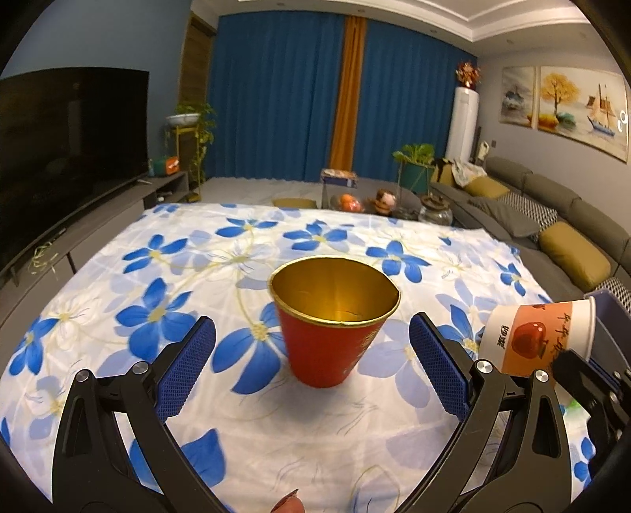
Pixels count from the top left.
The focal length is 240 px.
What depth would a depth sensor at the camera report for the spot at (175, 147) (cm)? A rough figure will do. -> around 172 cm
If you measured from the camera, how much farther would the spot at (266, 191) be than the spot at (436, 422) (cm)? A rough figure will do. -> around 245 cm
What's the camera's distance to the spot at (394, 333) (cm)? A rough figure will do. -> around 22 cm
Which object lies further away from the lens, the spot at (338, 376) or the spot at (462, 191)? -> the spot at (462, 191)
